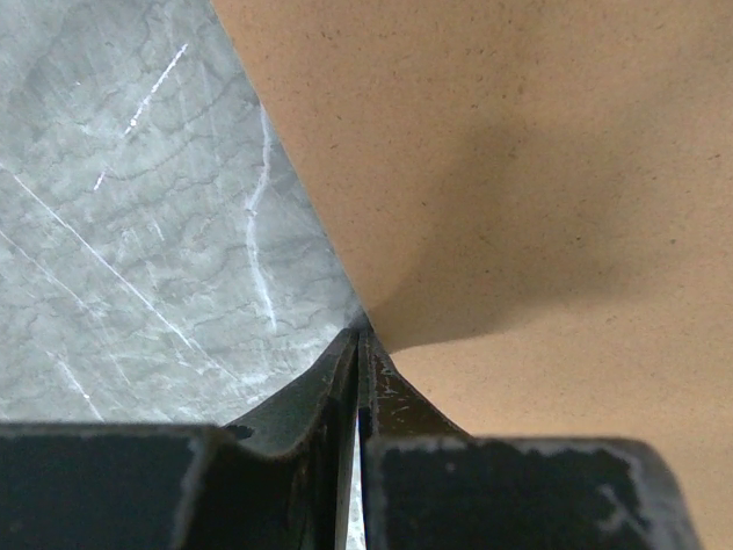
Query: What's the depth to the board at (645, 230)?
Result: Approximately 10.5 cm.
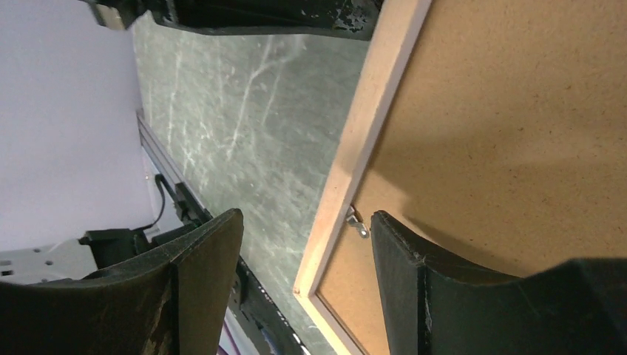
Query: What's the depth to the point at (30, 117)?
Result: Approximately 47.2 cm.
